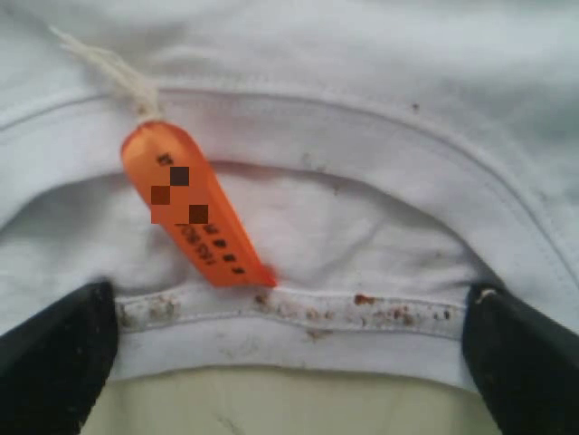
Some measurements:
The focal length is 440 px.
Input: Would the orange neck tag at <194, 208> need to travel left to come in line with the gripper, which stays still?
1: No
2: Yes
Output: 1: No
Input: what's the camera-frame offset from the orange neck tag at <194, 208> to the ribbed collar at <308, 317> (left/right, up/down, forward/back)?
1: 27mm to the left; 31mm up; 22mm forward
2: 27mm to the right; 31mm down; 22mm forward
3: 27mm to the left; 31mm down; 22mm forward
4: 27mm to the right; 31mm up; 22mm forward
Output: 2: 27mm to the right; 31mm down; 22mm forward
